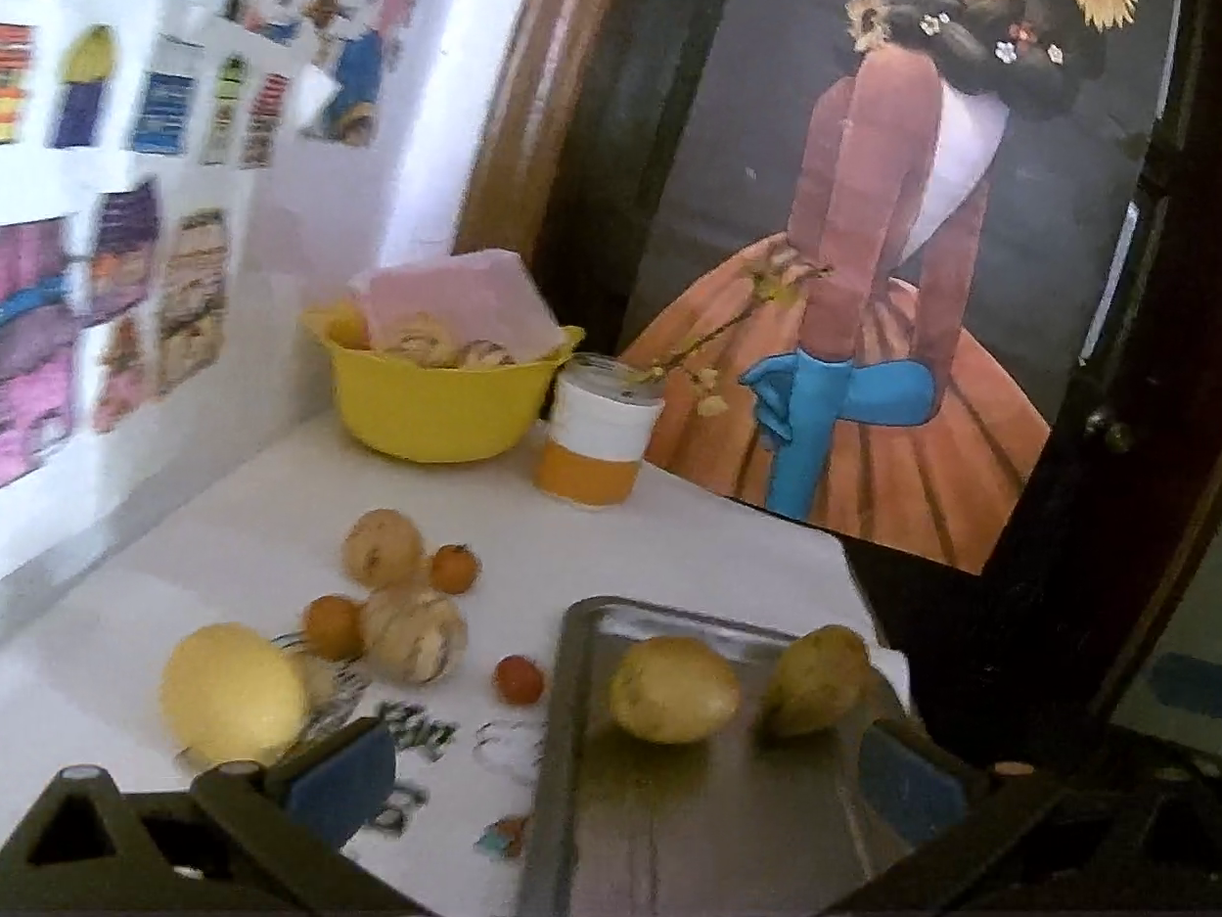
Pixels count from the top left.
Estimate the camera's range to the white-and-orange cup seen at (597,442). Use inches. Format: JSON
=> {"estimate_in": 21.1}
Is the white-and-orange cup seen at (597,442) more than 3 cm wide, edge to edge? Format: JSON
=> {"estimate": true}
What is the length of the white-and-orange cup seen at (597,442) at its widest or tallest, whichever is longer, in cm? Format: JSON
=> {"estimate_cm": 11.5}
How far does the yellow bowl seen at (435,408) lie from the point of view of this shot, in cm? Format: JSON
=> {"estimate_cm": 49.0}
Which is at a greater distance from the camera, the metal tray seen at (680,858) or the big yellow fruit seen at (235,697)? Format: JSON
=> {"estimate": "metal tray"}
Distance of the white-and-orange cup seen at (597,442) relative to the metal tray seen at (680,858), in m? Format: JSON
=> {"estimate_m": 0.331}
